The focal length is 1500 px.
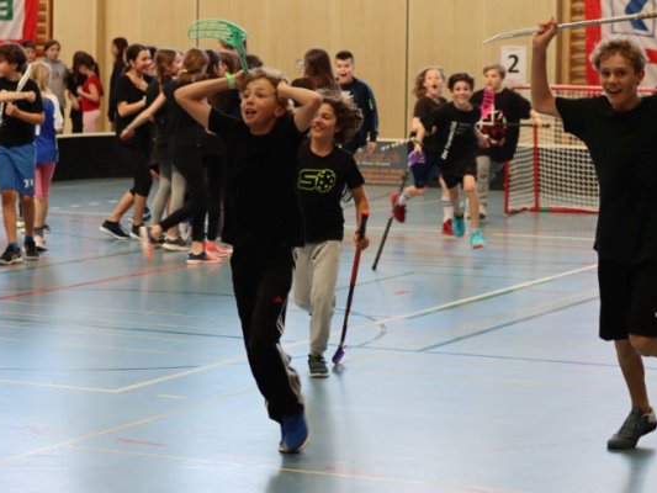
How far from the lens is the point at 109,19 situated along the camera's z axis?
87.4 ft

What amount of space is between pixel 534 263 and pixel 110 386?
6411 millimetres

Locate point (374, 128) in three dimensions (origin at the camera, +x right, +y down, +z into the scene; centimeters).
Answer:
(48, -123, 1563)

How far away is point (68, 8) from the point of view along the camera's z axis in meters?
26.7

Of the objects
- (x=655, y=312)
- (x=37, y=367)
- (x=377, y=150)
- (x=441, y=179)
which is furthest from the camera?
(x=377, y=150)

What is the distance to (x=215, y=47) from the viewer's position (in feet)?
81.5

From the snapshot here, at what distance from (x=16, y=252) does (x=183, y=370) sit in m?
5.14

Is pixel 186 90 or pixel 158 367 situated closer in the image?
pixel 186 90

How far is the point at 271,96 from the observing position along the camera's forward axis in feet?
21.6

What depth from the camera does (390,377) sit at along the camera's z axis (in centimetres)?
829

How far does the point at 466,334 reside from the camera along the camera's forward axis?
9790mm

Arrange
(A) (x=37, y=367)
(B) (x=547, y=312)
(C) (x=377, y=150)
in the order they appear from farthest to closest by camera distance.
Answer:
(C) (x=377, y=150)
(B) (x=547, y=312)
(A) (x=37, y=367)

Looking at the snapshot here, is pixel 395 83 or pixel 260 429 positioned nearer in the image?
pixel 260 429

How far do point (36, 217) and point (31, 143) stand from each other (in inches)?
68.7

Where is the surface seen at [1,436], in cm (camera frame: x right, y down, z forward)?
(-148, 86, 682)

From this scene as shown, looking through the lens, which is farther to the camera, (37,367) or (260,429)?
(37,367)

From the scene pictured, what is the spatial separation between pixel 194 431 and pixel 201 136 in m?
6.98

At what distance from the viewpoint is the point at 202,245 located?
13.6 m

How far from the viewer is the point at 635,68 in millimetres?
6478

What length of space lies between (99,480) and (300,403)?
0.99 meters

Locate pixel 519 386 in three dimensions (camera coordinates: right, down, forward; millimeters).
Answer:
(1026, 751, 8039)

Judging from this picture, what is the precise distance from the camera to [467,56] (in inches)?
938

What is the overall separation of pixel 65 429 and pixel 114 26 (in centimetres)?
2032
